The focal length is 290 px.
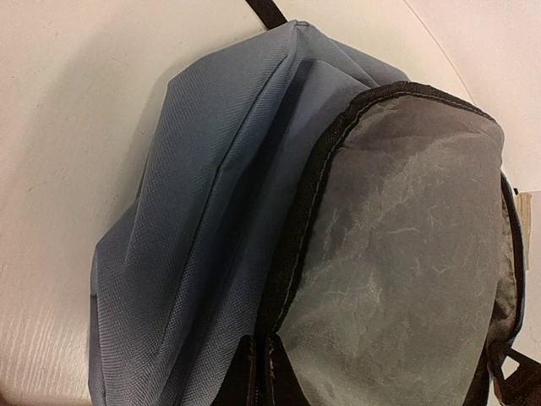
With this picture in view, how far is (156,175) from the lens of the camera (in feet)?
0.380

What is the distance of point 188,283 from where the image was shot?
0.382 ft

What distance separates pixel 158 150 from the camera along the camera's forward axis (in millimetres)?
118

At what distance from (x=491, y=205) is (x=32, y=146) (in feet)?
0.965

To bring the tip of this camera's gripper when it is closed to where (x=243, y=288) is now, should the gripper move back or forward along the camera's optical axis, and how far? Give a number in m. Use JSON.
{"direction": "forward", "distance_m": 0.029}

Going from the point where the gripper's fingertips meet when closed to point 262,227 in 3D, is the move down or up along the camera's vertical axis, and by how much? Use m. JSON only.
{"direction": "up", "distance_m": 0.038}

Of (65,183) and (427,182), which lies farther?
(427,182)

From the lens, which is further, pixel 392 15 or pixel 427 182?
pixel 392 15

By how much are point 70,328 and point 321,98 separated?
0.626ft

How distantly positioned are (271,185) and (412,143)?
9.9cm

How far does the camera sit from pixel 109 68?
0.143 meters

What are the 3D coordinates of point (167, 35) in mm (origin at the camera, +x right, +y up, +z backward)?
(-63, 106, -162)

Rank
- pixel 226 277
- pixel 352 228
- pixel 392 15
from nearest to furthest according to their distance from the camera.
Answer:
pixel 226 277, pixel 352 228, pixel 392 15

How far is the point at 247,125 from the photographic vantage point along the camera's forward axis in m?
0.132

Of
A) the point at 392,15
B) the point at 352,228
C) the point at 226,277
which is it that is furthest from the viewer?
the point at 392,15

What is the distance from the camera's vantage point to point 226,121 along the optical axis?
0.126 m

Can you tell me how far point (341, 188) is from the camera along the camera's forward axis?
15.0cm

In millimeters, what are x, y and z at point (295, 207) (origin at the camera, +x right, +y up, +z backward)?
(15, -5, -138)

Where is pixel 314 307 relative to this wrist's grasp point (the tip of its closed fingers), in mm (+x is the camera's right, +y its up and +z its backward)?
(25, -2, -40)

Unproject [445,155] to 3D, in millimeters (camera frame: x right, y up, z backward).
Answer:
(122, 29, -165)

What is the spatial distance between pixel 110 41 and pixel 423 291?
0.246 meters

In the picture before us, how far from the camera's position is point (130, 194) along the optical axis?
14.7 centimetres

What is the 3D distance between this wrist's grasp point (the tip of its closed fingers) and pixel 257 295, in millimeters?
30

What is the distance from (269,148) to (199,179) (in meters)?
0.040

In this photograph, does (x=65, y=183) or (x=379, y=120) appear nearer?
(x=65, y=183)

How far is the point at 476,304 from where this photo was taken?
0.486 ft

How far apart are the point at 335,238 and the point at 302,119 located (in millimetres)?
65
